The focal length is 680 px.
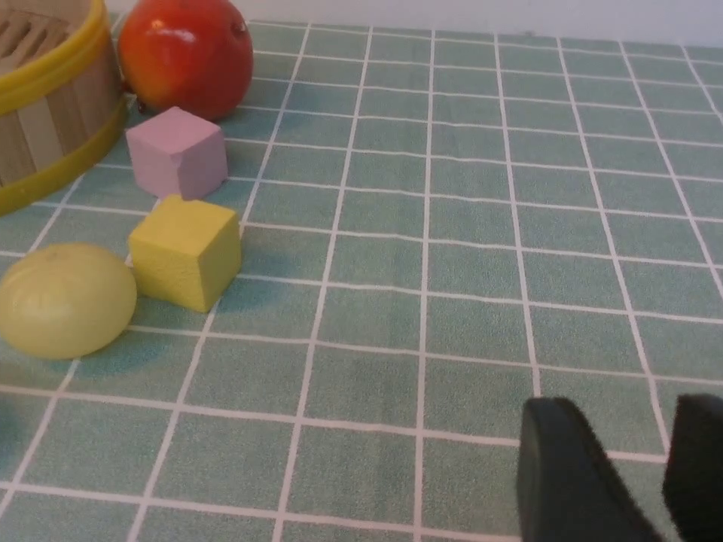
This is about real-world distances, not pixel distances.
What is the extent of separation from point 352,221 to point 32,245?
16.0cm

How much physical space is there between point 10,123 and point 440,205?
0.220 meters

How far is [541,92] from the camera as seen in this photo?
0.471m

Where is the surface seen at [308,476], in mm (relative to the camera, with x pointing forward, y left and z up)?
(250, 20, -76)

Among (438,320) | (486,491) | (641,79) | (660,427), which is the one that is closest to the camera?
(486,491)

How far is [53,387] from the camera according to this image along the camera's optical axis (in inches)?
10.78

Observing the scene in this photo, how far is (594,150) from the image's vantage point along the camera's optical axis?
1.379 feet

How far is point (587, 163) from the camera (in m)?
0.410

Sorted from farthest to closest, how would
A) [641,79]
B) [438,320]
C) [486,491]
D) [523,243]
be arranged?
[641,79] > [523,243] > [438,320] > [486,491]

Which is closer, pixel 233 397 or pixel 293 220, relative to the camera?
pixel 233 397

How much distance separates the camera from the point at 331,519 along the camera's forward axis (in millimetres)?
239

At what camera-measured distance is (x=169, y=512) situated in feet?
0.777

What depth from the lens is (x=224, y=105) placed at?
40.8 centimetres

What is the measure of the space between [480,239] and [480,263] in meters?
0.018

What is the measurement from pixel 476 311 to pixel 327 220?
0.095m

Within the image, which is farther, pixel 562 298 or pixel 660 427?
pixel 562 298

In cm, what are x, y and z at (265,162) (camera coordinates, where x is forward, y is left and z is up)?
(39.8, 5.6, 6.3)

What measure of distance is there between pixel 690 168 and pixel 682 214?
1.88 inches

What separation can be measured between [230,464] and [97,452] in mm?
50

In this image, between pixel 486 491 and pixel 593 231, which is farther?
pixel 593 231

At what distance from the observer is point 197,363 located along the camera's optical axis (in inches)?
11.25

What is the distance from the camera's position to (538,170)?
1.321ft

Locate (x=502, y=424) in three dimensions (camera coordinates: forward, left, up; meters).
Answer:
(0.271, -0.056, -0.061)
